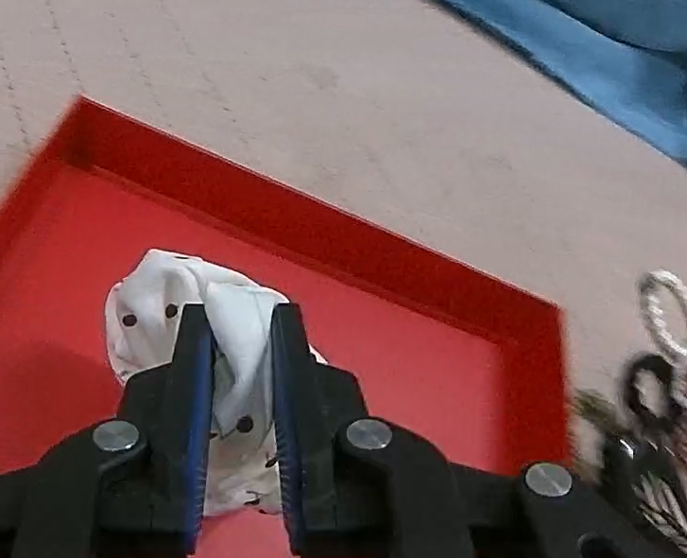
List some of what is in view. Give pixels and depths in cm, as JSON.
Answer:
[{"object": "red tray", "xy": [370, 265], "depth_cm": 25.0}, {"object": "white dotted scrunchie", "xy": [159, 309], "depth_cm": 12.5}]

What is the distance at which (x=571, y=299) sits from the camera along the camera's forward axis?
0.324m

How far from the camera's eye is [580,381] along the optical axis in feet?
0.972

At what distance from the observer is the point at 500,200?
338 mm

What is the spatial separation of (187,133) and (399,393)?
0.151 metres

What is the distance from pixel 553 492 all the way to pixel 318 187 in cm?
22.1

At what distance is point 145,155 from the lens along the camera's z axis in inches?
8.46

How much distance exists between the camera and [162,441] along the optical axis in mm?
84

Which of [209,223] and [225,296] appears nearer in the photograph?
[225,296]

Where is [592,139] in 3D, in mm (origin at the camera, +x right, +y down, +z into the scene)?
(208, -104, 436)

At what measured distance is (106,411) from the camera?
0.586 feet

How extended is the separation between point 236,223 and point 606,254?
25.5cm

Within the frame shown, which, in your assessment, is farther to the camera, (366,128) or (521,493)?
(366,128)

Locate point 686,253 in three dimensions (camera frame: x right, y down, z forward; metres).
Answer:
(0.284, -0.007, 0.419)

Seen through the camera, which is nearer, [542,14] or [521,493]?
[521,493]

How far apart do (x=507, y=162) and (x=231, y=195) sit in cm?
20.8

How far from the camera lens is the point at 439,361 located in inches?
10.12

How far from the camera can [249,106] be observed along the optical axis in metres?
0.285
